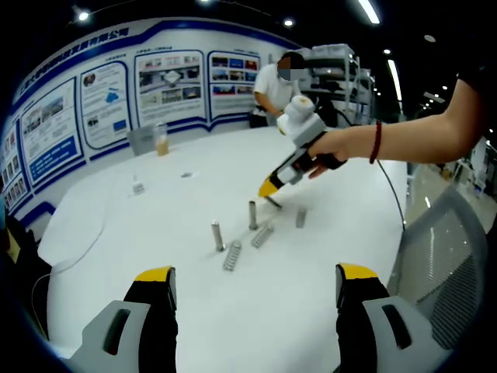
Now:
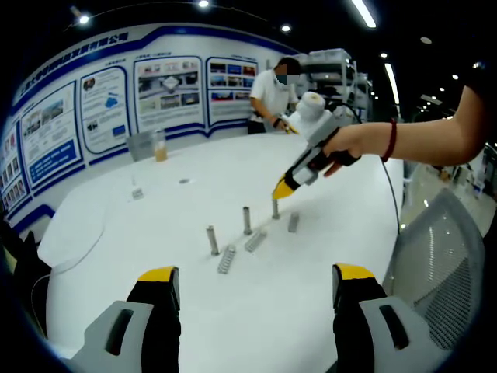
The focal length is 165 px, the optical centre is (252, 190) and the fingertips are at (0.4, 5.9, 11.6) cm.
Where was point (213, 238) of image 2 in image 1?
[219, 234]
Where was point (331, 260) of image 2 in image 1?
[335, 258]
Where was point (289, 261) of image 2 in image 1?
[296, 258]
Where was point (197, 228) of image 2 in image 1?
[200, 223]
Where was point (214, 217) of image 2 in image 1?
[217, 213]
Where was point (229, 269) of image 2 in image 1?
[235, 266]
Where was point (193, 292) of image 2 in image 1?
[197, 290]
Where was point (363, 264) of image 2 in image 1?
[365, 264]
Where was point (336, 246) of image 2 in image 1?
[342, 243]
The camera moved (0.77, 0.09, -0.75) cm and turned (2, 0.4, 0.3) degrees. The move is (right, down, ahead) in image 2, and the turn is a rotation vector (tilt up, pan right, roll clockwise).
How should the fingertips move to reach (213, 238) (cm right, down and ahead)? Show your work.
Match in image 1: (219, 234)
Lens distortion: small
Corrected for the turn = (219, 234) rotated by (-2, -0.4, -0.3) degrees = (218, 240)
Shift in x = 218 − 213 = 5 px, too small to triangulate
Depth by eye ≈ 24.6 cm
Right of the camera ≈ -6.1 cm
Down from the camera ≈ 7.6 cm
Offset = (right, down, depth) − fingertips = (-6.1, 7.6, 24.6) − (0.4, 5.9, 11.6) = (-6.5, 1.7, 13.0) cm
Is that point where the fingertips would close? no
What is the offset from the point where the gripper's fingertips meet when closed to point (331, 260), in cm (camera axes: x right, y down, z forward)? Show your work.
Match in image 1: (335, 258)
Lens distortion: too large to triangulate
Depth by eye ≈ 23.6 cm
Right of the camera ≈ 13.1 cm
Down from the camera ≈ 11.7 cm
Offset = (right, down, depth) − fingertips = (13.1, 11.7, 23.6) − (0.4, 5.9, 11.6) = (12.7, 5.8, 12.0) cm
Is that point where the fingertips would close? no
